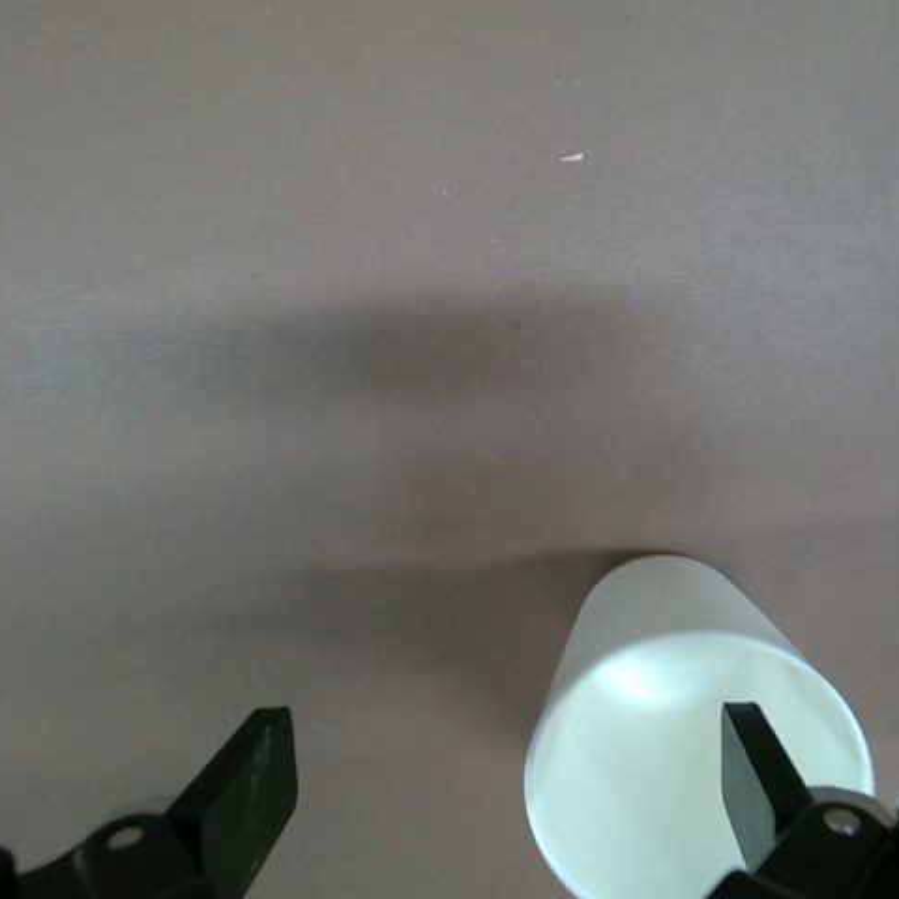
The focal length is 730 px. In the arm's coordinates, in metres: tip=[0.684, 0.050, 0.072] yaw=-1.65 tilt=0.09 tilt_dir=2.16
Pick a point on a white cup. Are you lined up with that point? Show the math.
White cup: at (635, 815)
Going straight down, the gripper lands at: (536, 596)
Error right in the image: about 0.031 m
Error up in the image: about -0.042 m
Image right, in the arm's axes = (cos(yaw), sin(yaw)) = (cos(-1.65), sin(-1.65)) = (-0.079, -0.997)
Image up, in the arm's axes = (-sin(yaw), cos(yaw)) = (0.997, -0.079)
Move = error right * image right + error up * image up = 0.031 * (-0.079, -0.997) + (-0.042) * (0.997, -0.079) = (-0.044, -0.028) m
Goal = tip + move = (0.684, 0.050) + (-0.044, -0.028) = (0.640, 0.022) m
Length of the move = sqrt((-0.044)^2 + (-0.028)^2) = 0.052 m
Lined up (within 0.02 m)? 0.052 >= 0.02, so no
